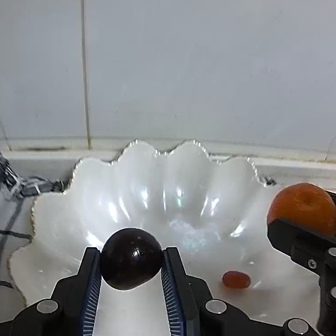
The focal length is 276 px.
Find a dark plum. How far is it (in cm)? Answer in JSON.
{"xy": [131, 259], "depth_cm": 11.2}
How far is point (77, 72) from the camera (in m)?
0.258
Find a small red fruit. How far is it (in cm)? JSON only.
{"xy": [235, 278], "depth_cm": 24.1}
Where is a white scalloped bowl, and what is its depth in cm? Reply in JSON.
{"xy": [228, 167], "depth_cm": 29.7}
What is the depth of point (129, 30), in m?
0.228
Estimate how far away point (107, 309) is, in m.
0.230
